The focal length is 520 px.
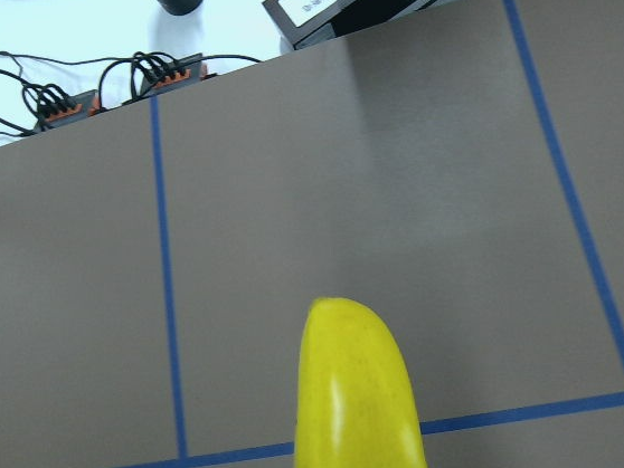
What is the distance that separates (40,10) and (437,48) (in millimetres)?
690

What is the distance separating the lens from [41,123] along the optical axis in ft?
2.430

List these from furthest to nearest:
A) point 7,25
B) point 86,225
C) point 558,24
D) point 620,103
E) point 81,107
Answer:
point 7,25
point 81,107
point 86,225
point 558,24
point 620,103

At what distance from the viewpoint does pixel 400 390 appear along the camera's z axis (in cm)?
15.6

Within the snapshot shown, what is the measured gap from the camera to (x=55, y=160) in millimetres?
626

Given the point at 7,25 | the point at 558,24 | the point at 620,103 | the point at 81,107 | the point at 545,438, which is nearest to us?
the point at 545,438

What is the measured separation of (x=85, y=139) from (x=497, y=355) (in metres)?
0.514

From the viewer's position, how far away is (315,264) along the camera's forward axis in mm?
502

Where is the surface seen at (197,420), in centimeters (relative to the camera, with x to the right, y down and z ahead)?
(-11.0, 18.0, 49.7)

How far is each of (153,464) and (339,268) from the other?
0.261 m

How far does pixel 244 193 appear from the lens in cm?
54.3

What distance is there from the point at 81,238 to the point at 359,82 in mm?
355

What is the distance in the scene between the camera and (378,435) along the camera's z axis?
0.145 m

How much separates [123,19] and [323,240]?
539 mm

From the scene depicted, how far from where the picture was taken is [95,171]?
605 mm

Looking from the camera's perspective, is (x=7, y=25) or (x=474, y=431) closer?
(x=474, y=431)

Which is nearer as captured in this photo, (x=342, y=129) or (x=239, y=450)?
(x=239, y=450)

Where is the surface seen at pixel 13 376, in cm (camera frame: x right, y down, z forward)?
(-32.7, 15.7, 56.8)

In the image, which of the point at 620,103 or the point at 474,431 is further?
the point at 620,103

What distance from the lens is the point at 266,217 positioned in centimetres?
52.9

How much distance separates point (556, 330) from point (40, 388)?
518 millimetres

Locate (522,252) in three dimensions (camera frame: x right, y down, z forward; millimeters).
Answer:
(185, 17, 450)

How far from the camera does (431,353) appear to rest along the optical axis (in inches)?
17.78
